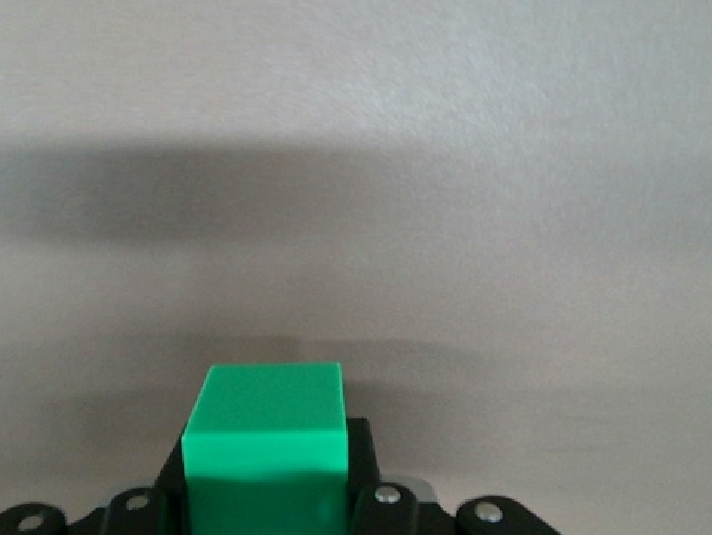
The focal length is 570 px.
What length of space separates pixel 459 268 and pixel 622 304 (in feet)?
0.173

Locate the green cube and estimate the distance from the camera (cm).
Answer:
(267,464), 12.1 cm

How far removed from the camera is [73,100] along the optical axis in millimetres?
160

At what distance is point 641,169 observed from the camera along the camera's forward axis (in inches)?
6.89

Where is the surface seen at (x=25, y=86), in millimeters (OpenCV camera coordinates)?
(-97, -53, 158)

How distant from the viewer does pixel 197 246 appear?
172mm

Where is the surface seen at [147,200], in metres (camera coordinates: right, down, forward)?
(-0.063, -0.020, 0.168)

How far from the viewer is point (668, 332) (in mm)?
188

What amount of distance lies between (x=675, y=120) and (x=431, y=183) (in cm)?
7.3

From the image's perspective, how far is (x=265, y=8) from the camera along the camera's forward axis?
157mm

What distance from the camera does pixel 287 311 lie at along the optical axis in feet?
0.587

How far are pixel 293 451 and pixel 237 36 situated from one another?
0.371ft

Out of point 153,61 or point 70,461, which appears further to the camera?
point 70,461

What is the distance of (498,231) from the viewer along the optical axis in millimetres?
177

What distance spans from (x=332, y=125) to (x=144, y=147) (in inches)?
2.21

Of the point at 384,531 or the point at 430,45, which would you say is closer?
the point at 384,531

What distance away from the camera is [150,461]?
7.41 inches
